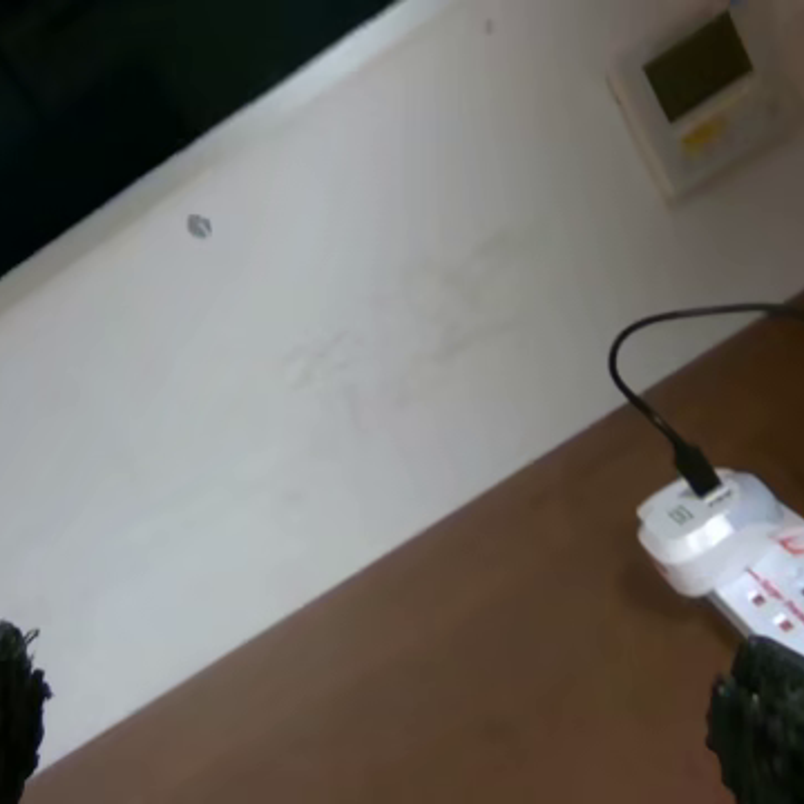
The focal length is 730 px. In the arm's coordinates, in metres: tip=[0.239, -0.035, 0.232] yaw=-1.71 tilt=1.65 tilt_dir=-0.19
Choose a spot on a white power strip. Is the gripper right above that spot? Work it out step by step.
White power strip: at (740, 554)
Going straight down, the gripper lands: below the picture
Error right in the picture: about 0.081 m
Error up in the picture: about 0.251 m
Picture right, in the arm's axes = (cos(yaw), sin(yaw)) = (cos(-1.71), sin(-1.71)) = (-0.139, -0.990)
Picture up, in the arm's axes = (-sin(yaw), cos(yaw)) = (0.990, -0.139)
Move = error right * picture right + error up * picture up = 0.081 * (-0.139, -0.990) + 0.251 * (0.990, -0.139) = (0.237, -0.115) m
New position = tip + move = (0.239, -0.035) + (0.237, -0.115) = (0.476, -0.150) m
Distance to move = sqrt(0.237^2 + (-0.115)^2) = 0.263 m
Lined up (within 0.02 m)? 0.263 >= 0.02, so no
